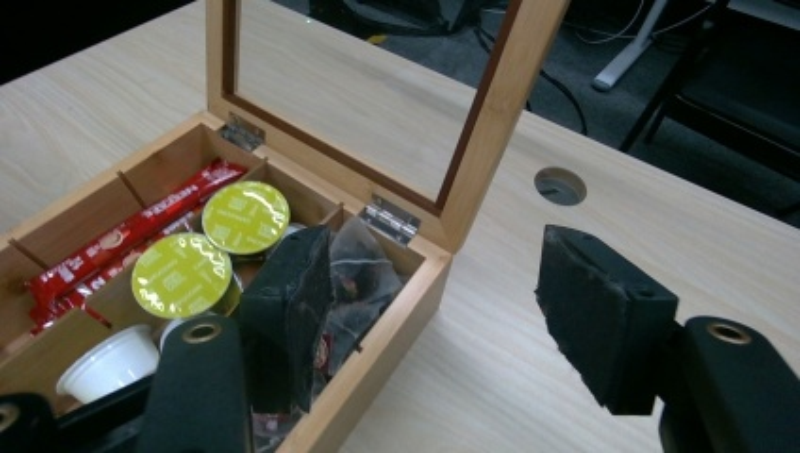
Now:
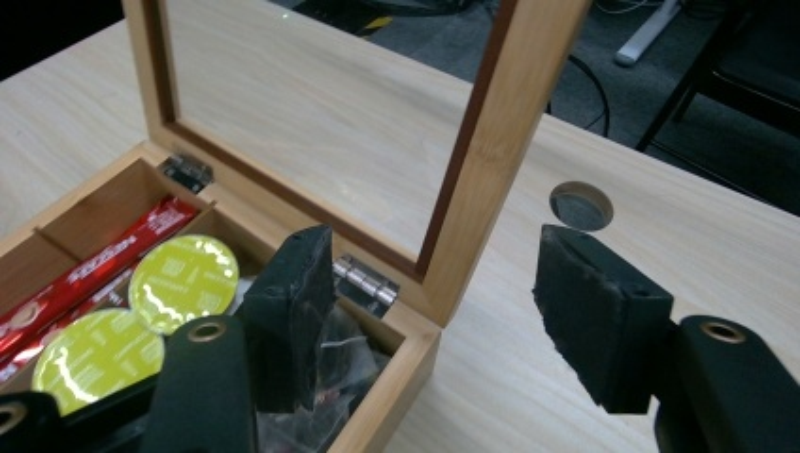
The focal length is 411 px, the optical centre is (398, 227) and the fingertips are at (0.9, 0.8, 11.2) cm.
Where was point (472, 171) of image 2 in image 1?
[485, 121]
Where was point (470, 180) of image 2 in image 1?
[483, 128]
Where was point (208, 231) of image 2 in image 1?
[263, 179]
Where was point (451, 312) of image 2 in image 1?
[461, 240]
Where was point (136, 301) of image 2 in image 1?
[208, 227]
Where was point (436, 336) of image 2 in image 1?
[449, 260]
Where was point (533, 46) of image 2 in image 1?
[531, 33]
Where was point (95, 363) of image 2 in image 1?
[179, 270]
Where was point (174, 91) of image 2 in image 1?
[236, 69]
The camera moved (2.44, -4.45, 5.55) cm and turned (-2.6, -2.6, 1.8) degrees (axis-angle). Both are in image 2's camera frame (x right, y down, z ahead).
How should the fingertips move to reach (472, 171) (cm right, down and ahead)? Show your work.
Same point in image 1: (485, 121)
Lens distortion: small
Without the rotation = (485, 121) rotated by (2.6, 2.6, -1.8) degrees = (502, 97)
Parallax in y = 97 - 171 = -74 px
Pixels from centre = 97 - 227 = -130 px
Depth = (focal length · move down - pixels from centre · move ahead) / parallax = (411 · (-4.45) - (-130) · 5.55) / (-74) = (-1828.95 - (-721.5)) / (-74) = -1107.45 / (-74) = 15.0 cm
Right of the camera = (x - centre x) · depth / focal length = (472 - 398) · 15.0 / 411 = 2.7 cm
Down from the camera = (y - centre y) · depth / focal length = (171 - 227) · 15.0 / 411 = -2.0 cm
Offset = (right, down, depth) - fingertips = (2.7, -2.0, 15.0) - (0.9, 0.8, 11.2) = (1.8, -2.8, 3.8) cm
Between the fingers? no
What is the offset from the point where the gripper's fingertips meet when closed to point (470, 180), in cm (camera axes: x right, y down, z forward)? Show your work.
Same point in image 1: (483, 128)
Lens distortion: small
Without the rotation = (483, 128) rotated by (2.6, 2.6, -1.8) degrees = (500, 104)
Parallax in y = 104 - 180 = -76 px
Pixels from centre = 104 - 227 = -123 px
Depth = (focal length · move down - pixels from centre · move ahead) / parallax = (411 · (-4.45) - (-123) · 5.55) / (-76) = (-1828.95 - (-682.65)) / (-76) = -1146.3 / (-76) = 15.1 cm
Right of the camera = (x - centre x) · depth / focal length = (470 - 398) · 15.1 / 411 = 2.6 cm
Down from the camera = (y - centre y) · depth / focal length = (180 - 227) · 15.1 / 411 = -1.7 cm
Offset = (right, down, depth) - fingertips = (2.6, -1.7, 15.1) - (0.9, 0.8, 11.2) = (1.7, -2.5, 3.9) cm
Between the fingers? no
